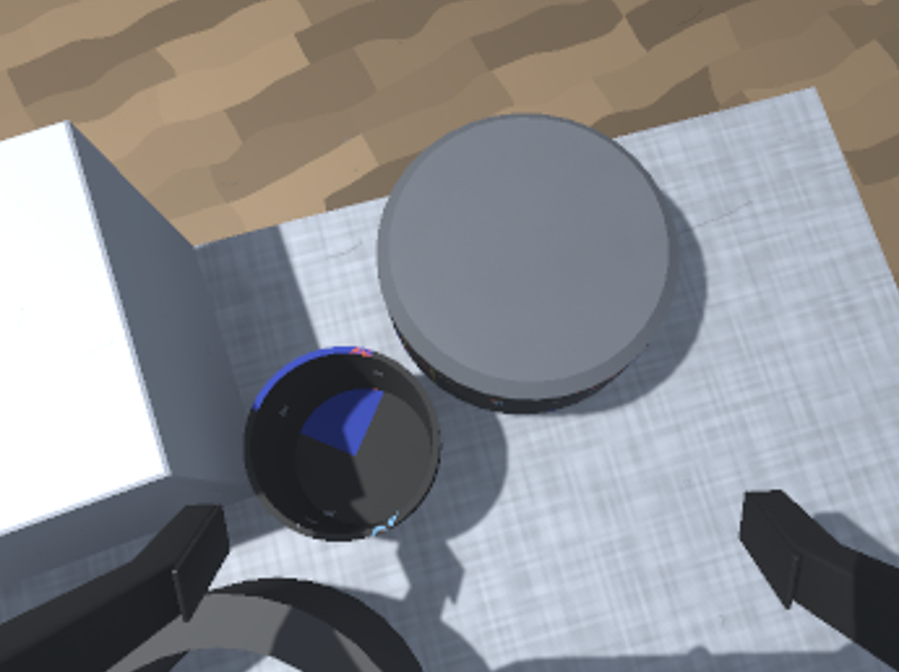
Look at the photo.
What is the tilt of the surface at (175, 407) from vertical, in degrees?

0 degrees

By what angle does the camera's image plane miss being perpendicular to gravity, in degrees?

16 degrees

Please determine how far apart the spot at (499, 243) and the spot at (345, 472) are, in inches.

3 inches

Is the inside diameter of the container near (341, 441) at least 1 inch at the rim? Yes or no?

yes

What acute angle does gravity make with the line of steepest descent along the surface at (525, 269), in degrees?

90 degrees

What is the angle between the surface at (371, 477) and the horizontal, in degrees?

0 degrees

